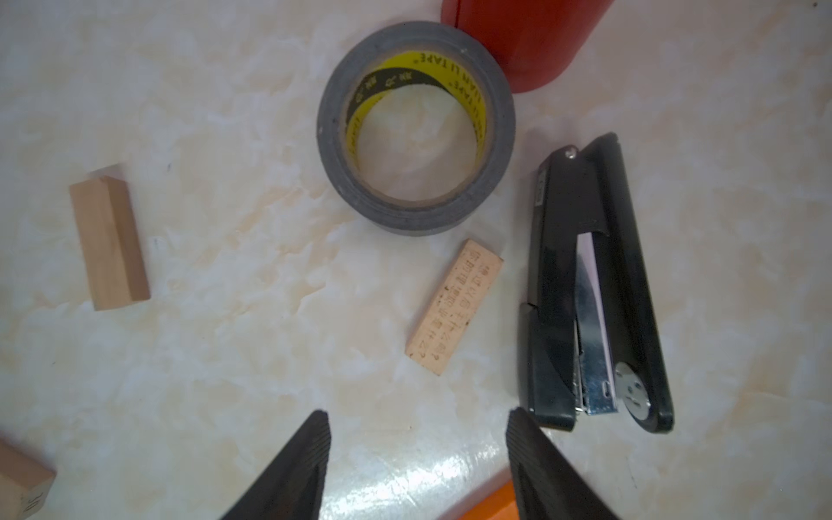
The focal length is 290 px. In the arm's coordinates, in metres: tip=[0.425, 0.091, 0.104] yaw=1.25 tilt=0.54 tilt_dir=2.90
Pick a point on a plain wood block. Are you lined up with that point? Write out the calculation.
Plain wood block: pixel (105, 221)
Spot straight below the gripper: (420, 362)
Gap right in the image ≈ -0.196 m
Gap up in the image ≈ 0.078 m
Image right, in the arm's axes = (cos(yaw), sin(yaw)) = (cos(1.25), sin(1.25)) = (0.315, 0.949)
Image up, in the arm's axes = (-sin(yaw), cos(yaw)) = (-0.949, 0.315)
Move = gap right · image right + gap up · image up = -0.196 · (0.315, 0.949) + 0.078 · (-0.949, 0.315) = (-0.136, -0.161) m
Goal = tip + move = (0.425, 0.091) + (-0.136, -0.161) = (0.289, -0.070) m
Length of the move = √((-0.136)² + (-0.161)²) = 0.211 m
Lined up (within 0.02 m)? 0.211 ≥ 0.02, so no
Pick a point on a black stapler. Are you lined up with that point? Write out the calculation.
Black stapler: pixel (590, 349)
Spot straight below the gripper: (420, 362)
Gap right in the image ≈ 0.095 m
Gap up in the image ≈ 0.010 m
Image right, in the arm's axes = (cos(yaw), sin(yaw)) = (cos(1.25), sin(1.25)) = (0.315, 0.949)
Image up, in the arm's axes = (-sin(yaw), cos(yaw)) = (-0.949, 0.315)
Move = gap right · image right + gap up · image up = 0.095 · (0.315, 0.949) + 0.010 · (-0.949, 0.315) = (0.020, 0.093) m
Goal = tip + move = (0.425, 0.091) + (0.020, 0.093) = (0.445, 0.184) m
Length of the move = √(0.020² + 0.093²) = 0.095 m
Lined up (within 0.02 m)? 0.095 ≥ 0.02, so no
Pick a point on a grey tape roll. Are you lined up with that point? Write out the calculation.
Grey tape roll: pixel (411, 53)
Spot straight below the gripper: (420, 362)
Gap right in the image ≈ -0.005 m
Gap up in the image ≈ 0.161 m
Image right, in the arm's axes = (cos(yaw), sin(yaw)) = (cos(1.25), sin(1.25)) = (0.315, 0.949)
Image up, in the arm's axes = (-sin(yaw), cos(yaw)) = (-0.949, 0.315)
Move = gap right · image right + gap up · image up = -0.005 · (0.315, 0.949) + 0.161 · (-0.949, 0.315) = (-0.154, 0.046) m
Goal = tip + move = (0.425, 0.091) + (-0.154, 0.046) = (0.271, 0.137) m
Length of the move = √((-0.154)² + 0.046²) = 0.161 m
Lined up (within 0.02 m)? 0.161 ≥ 0.02, so no
